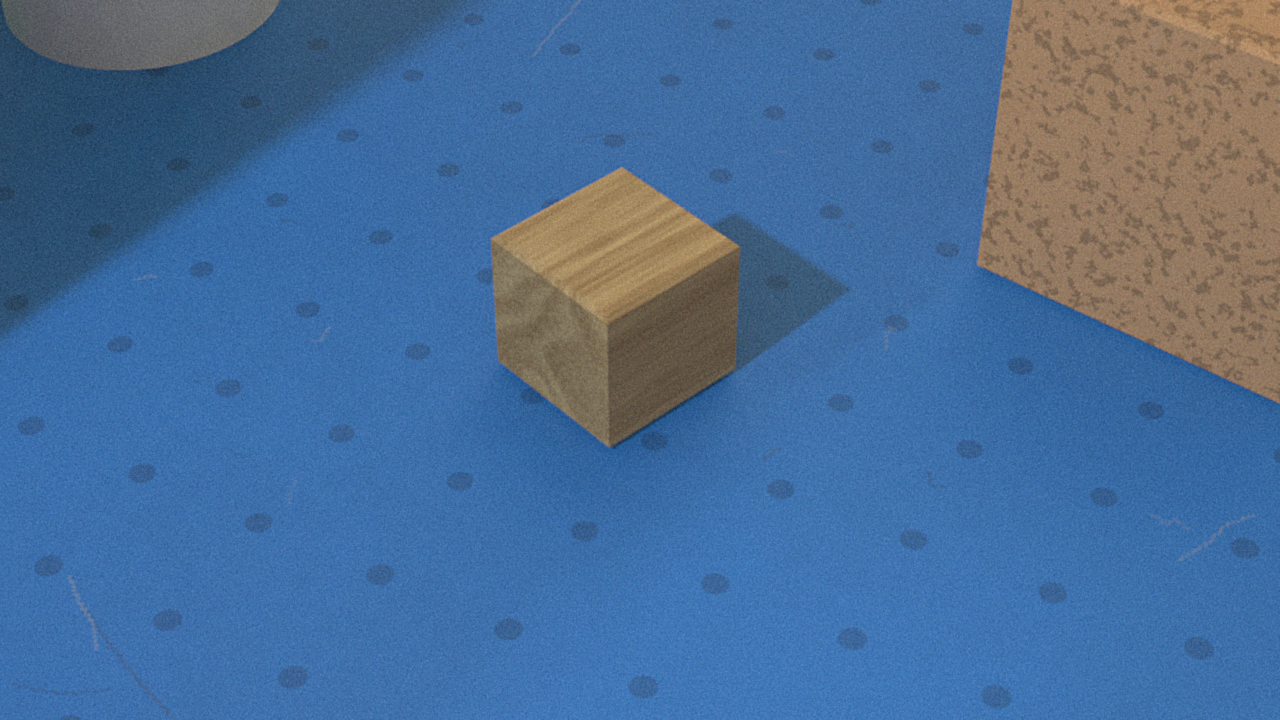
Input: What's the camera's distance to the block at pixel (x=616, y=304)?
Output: 30.2 cm.
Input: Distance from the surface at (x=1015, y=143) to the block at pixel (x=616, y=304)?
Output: 7.1 cm.
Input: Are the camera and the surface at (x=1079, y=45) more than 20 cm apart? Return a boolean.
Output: True
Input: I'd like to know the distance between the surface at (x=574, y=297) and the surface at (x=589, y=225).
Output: 1.6 cm.
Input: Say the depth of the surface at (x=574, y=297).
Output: 30.4 cm.
